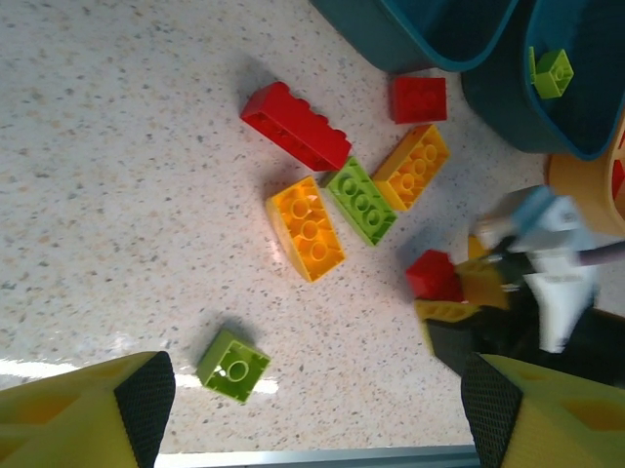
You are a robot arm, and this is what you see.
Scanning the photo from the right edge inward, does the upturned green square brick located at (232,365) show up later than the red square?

yes

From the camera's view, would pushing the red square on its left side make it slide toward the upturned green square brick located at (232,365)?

no

